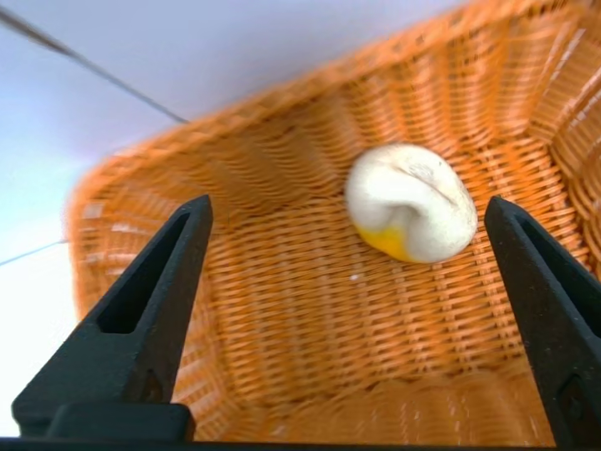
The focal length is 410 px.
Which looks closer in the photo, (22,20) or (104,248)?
(22,20)

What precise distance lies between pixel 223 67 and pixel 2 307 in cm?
32.5

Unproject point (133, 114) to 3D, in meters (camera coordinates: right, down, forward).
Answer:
(-0.079, -0.052, 0.195)

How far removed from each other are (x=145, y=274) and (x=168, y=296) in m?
0.011

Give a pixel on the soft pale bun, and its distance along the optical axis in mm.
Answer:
(410,202), 189 mm

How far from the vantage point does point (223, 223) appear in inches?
11.20

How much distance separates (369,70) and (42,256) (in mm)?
322

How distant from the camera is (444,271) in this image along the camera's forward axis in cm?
23.4

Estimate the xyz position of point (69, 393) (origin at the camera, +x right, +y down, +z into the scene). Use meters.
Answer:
(-0.037, 0.027, 0.066)

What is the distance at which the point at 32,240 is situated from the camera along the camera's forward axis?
0.330m

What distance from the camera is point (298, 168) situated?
23.8cm

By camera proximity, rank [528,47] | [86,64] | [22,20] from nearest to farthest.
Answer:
[22,20], [86,64], [528,47]

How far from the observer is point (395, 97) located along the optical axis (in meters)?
0.196

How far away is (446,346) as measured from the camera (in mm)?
228

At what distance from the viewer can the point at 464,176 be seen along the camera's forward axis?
23.6cm

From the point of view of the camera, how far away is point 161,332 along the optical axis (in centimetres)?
8.5

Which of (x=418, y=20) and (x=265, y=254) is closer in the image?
(x=418, y=20)

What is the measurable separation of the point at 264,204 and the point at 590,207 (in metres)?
0.184
